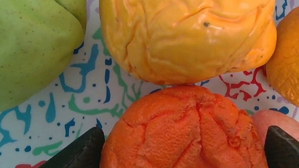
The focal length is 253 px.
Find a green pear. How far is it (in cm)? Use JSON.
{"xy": [21, 7], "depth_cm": 6.7}
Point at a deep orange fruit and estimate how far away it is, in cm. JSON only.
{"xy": [188, 149], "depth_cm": 7.3}
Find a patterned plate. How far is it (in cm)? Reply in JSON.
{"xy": [15, 129], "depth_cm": 10.3}
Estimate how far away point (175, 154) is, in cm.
7.1
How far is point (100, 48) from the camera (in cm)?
11.9
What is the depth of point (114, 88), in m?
0.118
